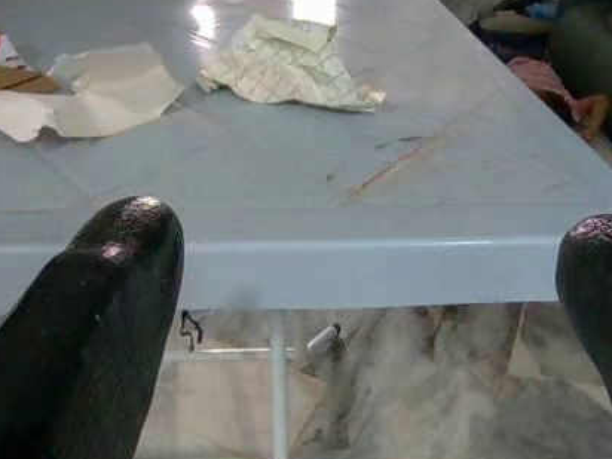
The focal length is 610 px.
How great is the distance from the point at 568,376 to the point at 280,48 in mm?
972

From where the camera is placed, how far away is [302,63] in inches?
16.66

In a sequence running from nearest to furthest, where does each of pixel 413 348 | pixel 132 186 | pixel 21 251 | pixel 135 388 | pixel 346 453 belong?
1. pixel 135 388
2. pixel 21 251
3. pixel 132 186
4. pixel 346 453
5. pixel 413 348

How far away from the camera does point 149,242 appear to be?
0.089 meters

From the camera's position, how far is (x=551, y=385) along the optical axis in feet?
3.719

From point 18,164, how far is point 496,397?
0.978 meters

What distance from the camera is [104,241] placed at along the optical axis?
8.5 centimetres

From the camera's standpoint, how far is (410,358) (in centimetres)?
119.5

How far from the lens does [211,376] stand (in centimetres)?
118.0

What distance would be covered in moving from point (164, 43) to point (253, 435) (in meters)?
0.726

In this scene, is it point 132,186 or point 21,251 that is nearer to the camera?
point 21,251

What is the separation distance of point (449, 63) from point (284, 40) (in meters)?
0.182

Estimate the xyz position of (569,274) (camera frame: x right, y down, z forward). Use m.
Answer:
(0.043, 0.007, 0.098)

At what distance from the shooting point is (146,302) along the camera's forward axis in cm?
8.5

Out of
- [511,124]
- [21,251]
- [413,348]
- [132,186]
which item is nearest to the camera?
[21,251]

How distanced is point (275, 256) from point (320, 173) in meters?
0.085

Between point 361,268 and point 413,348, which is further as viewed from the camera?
point 413,348

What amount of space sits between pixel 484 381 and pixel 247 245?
97.6cm

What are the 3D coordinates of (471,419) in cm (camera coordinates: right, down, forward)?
(29.0, 33.1, 107.6)

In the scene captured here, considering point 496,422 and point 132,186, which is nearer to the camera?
point 132,186

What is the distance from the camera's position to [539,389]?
1.128 meters

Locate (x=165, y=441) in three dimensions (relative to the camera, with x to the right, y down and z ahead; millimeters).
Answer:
(-236, 356, 1060)

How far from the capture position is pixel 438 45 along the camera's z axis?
59.1 centimetres
